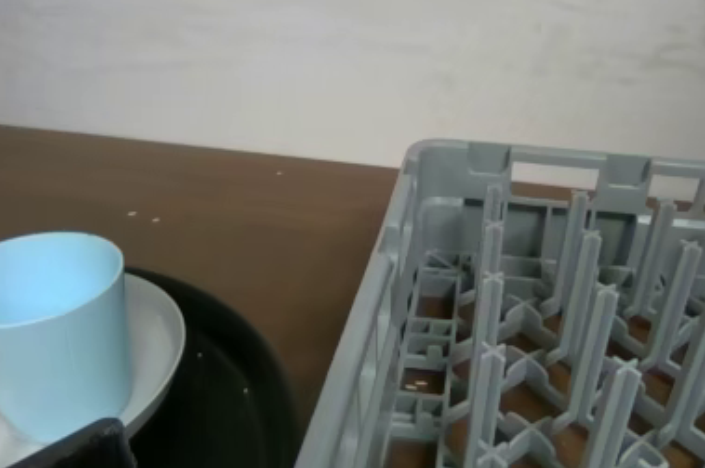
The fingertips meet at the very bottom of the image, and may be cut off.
From the wrist camera view, is the blue cup on the gripper's left side? Format: JSON
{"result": true}

After going 4 inches forward, am I still short of the blue cup? Format: JSON
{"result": true}

